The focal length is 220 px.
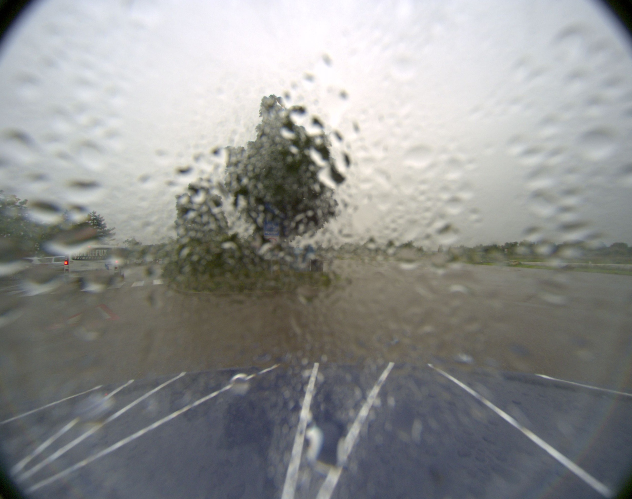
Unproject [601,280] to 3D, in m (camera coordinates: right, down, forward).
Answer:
(14.01, 1.40, 10.96)

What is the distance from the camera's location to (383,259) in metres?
46.8

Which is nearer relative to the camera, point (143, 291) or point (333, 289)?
point (333, 289)

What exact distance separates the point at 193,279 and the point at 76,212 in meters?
60.2

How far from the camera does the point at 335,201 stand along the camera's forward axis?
9929mm

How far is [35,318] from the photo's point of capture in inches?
229

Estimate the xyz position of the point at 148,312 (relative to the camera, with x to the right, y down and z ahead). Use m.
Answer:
(-4.67, 1.67, 6.16)

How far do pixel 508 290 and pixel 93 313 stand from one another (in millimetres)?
13929

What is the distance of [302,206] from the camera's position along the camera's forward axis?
28.3 feet

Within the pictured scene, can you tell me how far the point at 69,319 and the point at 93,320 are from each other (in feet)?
2.20

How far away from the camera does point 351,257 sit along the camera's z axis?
5566 cm

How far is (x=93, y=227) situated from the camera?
49.1 metres

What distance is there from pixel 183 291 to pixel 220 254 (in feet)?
11.5

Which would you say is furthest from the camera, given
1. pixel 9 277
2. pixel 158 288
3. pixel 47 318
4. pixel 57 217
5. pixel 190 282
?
pixel 57 217

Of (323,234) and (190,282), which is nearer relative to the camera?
(190,282)

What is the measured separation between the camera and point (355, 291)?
863 centimetres

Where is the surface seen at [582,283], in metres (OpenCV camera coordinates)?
(12.26, 1.45, 10.25)

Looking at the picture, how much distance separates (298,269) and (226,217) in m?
8.99

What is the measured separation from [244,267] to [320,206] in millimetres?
7868

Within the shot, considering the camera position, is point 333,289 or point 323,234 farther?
point 323,234

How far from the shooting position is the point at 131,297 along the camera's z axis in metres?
8.25

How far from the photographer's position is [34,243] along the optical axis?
3819cm

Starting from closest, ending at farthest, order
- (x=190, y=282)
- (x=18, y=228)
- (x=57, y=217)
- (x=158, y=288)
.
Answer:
(x=190, y=282) → (x=158, y=288) → (x=18, y=228) → (x=57, y=217)
